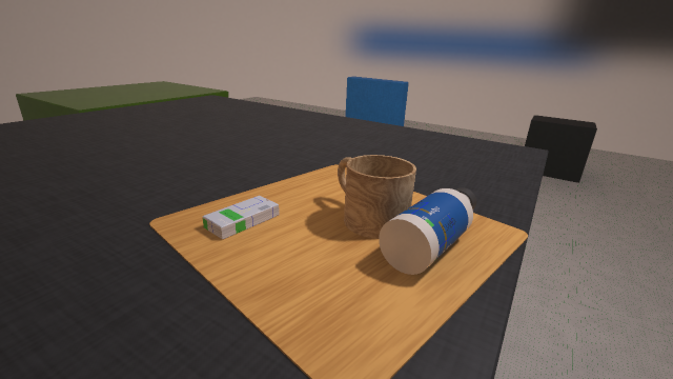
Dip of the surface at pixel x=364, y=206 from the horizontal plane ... 90 degrees
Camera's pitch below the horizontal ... 23 degrees
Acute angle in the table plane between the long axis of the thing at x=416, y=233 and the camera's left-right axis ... 50 degrees
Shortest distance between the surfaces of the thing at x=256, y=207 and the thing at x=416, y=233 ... 14 centimetres
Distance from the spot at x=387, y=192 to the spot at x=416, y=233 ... 7 centimetres
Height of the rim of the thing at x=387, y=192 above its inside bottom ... 7 centimetres
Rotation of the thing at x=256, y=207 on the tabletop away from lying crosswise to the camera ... 50 degrees
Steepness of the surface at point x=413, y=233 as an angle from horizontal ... 89 degrees
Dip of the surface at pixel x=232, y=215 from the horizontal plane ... 1 degree
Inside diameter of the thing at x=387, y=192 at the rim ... 7 centimetres
